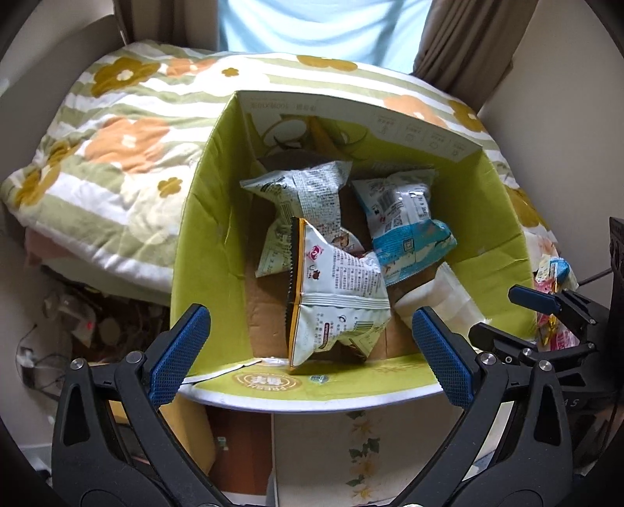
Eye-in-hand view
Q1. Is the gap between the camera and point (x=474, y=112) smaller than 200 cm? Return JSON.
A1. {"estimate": true}

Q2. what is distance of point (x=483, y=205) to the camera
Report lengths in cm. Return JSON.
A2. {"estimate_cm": 25.5}

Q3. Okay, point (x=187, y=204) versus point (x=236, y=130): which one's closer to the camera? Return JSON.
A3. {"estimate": "point (x=187, y=204)"}

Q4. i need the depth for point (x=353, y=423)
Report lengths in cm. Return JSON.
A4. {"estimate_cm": 21.5}

